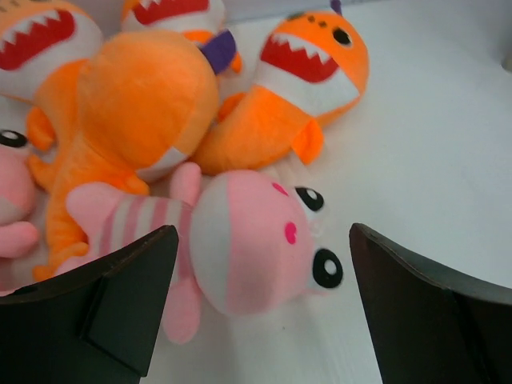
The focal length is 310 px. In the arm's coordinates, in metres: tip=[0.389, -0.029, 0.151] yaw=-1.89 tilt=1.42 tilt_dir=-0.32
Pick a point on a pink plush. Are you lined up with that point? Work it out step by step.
Pink plush: at (18, 235)
Where the gripper would land, going straight down: (261, 273)
Offset right in the picture ≈ -0.198 m
Offset up in the picture ≈ 0.039 m
Picture right, in the arm's axes = (cos(yaw), sin(yaw)) = (cos(-1.89), sin(-1.89)) = (-0.314, -0.949)
Picture up, in the arm's axes = (-sin(yaw), cos(yaw)) = (0.949, -0.314)
Move = offset right × picture right + offset up × picture up = -0.198 × (-0.314, -0.949) + 0.039 × (0.949, -0.314) = (0.099, 0.176) m
Goal = tip + move = (0.389, -0.029) + (0.099, 0.176) = (0.488, 0.147) m
Length of the move = √(0.099² + 0.176²) = 0.202 m
Lined up (within 0.02 m)? 0.202 ≥ 0.02, so no
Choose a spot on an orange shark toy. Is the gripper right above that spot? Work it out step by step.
Orange shark toy: at (198, 19)
Where the gripper would land, going straight down: (261, 273)
Offset right in the picture ≈ -0.068 m
Offset up in the picture ≈ 0.267 m
Picture right, in the arm's axes = (cos(yaw), sin(yaw)) = (cos(-1.89), sin(-1.89)) = (-0.314, -0.949)
Picture up, in the arm's axes = (-sin(yaw), cos(yaw)) = (0.949, -0.314)
Move = offset right × picture right + offset up × picture up = -0.068 × (-0.314, -0.949) + 0.267 × (0.949, -0.314) = (0.275, -0.019) m
Goal = tip + move = (0.389, -0.029) + (0.275, -0.019) = (0.664, -0.048) m
Length of the move = √(0.275² + (-0.019)²) = 0.276 m
Lined up (within 0.02 m)? 0.276 ≥ 0.02, so no
